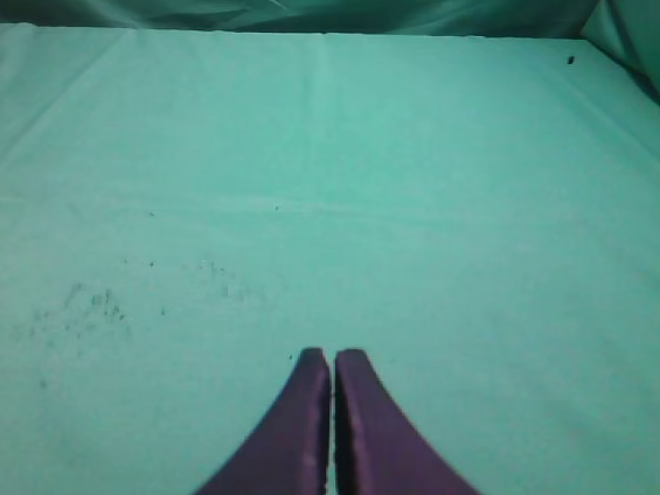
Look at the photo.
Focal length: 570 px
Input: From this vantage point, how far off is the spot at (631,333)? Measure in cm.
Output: In camera coordinates, the spot at (631,333) has a depth of 30.3 centimetres.
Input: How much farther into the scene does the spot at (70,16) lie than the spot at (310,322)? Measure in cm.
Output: Subtracting the depth of the spot at (310,322) from that of the spot at (70,16) gives 37.7 centimetres.
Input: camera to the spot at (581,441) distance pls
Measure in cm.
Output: Along the camera's viewing axis, the spot at (581,441) is 25.8 centimetres out.
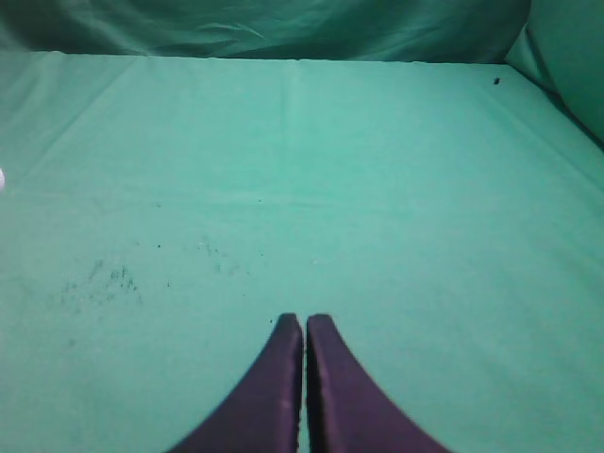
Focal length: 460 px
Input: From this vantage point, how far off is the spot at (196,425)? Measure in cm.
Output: In camera coordinates, the spot at (196,425) has a depth of 24.0 centimetres.
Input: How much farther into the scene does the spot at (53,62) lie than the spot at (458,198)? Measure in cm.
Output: Subtracting the depth of the spot at (458,198) from that of the spot at (53,62) gives 26.6 centimetres.
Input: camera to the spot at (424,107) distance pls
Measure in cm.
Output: Along the camera's viewing axis, the spot at (424,107) is 52.9 centimetres out.
